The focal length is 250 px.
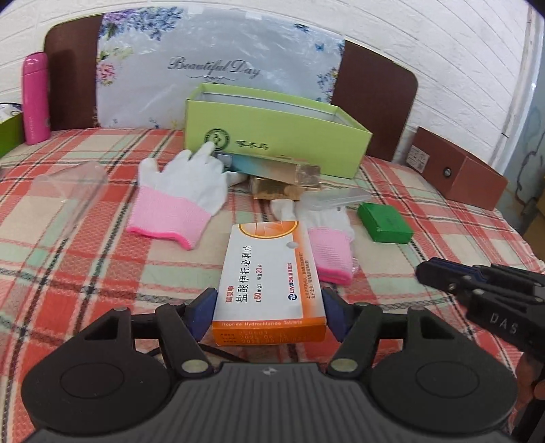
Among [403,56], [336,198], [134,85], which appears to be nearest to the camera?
[336,198]

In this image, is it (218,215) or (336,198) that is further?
(336,198)

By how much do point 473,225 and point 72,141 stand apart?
32.17 inches

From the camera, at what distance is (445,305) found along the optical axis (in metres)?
0.22

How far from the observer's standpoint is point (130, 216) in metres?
0.21

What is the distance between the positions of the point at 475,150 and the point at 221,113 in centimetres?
81.2

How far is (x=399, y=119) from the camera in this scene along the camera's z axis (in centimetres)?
50.0

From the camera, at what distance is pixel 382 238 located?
285mm

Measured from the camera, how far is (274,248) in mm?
172

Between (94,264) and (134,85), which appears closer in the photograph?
(94,264)

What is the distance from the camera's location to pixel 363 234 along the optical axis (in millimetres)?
293

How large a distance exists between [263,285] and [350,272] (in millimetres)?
106

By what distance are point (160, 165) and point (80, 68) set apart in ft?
1.10

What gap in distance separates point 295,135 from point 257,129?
2.23 inches

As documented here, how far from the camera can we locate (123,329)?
7.1 centimetres

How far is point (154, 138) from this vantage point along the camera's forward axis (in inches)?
15.04

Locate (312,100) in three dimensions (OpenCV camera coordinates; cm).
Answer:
(8.6, -25.7, 45.1)

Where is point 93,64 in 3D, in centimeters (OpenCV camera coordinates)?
(-34.7, -32.8, 32.7)

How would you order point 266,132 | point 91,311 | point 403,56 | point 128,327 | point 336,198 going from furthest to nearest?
point 403,56
point 266,132
point 336,198
point 91,311
point 128,327

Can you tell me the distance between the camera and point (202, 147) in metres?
0.31

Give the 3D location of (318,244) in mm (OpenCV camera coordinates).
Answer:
(46, 13, 227)

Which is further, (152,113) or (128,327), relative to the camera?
(152,113)

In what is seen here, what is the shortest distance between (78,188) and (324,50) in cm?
47.8
